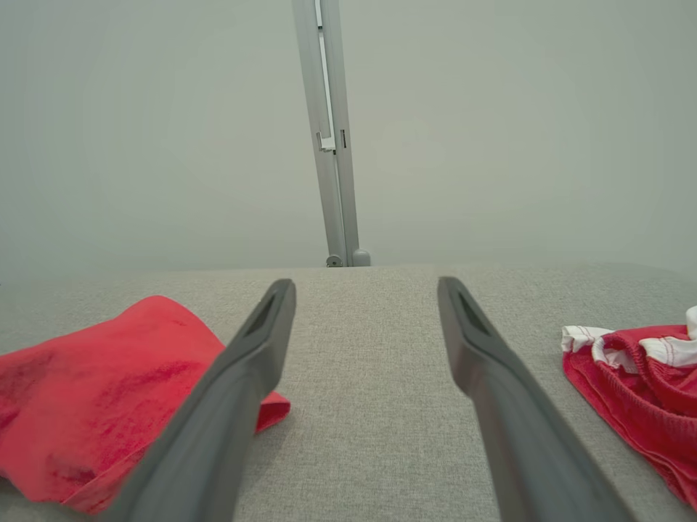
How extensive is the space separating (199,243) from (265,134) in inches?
12.15

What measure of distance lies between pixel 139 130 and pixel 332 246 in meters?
0.465

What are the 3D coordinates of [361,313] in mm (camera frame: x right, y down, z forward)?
(13, 56, 381)

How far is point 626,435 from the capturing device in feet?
0.760

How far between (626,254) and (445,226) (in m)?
0.372

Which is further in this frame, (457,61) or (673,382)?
(457,61)

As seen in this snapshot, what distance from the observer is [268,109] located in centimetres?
67.8

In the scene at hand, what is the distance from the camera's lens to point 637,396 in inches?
9.61

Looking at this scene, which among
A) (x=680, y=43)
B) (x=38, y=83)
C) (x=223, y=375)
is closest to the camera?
(x=223, y=375)

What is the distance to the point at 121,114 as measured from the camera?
718 mm

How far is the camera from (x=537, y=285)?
411 millimetres

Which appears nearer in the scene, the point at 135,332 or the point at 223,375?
the point at 223,375

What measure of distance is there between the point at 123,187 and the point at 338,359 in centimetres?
73.1

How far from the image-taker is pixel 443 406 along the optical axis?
0.881 ft

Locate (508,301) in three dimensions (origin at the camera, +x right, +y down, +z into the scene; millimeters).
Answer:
(171, 44, 382)

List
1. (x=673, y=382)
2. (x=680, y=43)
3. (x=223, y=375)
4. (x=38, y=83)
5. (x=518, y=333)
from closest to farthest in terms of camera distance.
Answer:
(x=223, y=375) < (x=673, y=382) < (x=518, y=333) < (x=680, y=43) < (x=38, y=83)

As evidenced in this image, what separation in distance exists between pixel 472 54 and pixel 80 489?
72.2 centimetres

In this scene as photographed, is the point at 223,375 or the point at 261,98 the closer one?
the point at 223,375

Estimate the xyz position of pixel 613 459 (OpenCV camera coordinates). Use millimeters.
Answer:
(170, 128, 223)

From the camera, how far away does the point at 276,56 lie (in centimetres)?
63.3

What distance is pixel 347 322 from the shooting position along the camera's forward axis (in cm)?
37.0

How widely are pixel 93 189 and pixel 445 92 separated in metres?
0.786

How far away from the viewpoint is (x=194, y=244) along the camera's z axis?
83.9 cm
